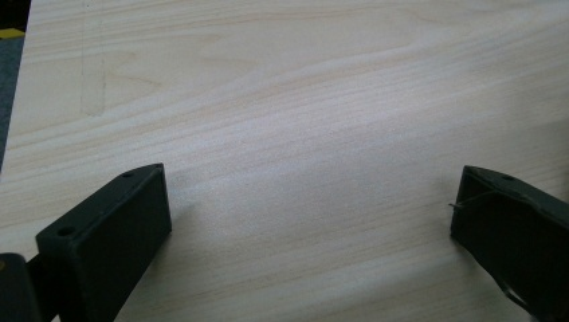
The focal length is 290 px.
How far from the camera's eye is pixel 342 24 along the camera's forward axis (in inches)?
5.58

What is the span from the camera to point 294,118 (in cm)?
11.8

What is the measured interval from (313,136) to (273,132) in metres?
0.016

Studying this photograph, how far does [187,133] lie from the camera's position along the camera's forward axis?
116 mm

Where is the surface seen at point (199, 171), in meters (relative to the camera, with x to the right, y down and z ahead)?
(-0.032, 0.004, 0.109)

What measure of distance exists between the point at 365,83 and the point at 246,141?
0.057m

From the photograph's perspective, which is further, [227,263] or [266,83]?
[266,83]

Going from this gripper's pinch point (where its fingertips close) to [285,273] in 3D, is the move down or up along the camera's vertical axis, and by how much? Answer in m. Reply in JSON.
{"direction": "down", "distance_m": 0.028}

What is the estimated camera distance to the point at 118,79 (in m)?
0.128

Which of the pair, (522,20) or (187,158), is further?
(522,20)

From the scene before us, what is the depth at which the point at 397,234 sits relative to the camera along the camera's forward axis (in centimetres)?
9.8

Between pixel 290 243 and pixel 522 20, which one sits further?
pixel 522 20

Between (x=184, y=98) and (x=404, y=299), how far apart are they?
0.111m

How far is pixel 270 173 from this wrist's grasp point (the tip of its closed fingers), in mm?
16

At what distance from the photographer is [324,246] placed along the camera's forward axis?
0.096 m

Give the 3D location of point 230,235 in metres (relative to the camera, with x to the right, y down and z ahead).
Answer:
(-0.018, 0.025, 0.098)

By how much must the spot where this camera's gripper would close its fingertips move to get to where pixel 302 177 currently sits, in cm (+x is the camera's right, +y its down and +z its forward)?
(-0.3, -0.1, -0.7)

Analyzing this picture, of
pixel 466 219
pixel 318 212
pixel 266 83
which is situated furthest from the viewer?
pixel 266 83

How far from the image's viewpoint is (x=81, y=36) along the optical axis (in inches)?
5.48

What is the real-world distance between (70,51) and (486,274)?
19.1 centimetres

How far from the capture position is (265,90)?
4.90 inches

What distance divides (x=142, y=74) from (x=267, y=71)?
0.055 m

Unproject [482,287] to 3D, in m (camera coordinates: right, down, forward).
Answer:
(0.062, 0.040, 0.091)

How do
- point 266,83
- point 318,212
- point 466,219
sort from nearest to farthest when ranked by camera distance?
point 466,219, point 318,212, point 266,83

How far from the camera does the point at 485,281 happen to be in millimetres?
91

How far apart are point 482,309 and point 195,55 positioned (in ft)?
0.477

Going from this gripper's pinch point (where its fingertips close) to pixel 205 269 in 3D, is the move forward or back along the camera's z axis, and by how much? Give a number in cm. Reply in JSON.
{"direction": "back", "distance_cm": 2.0}
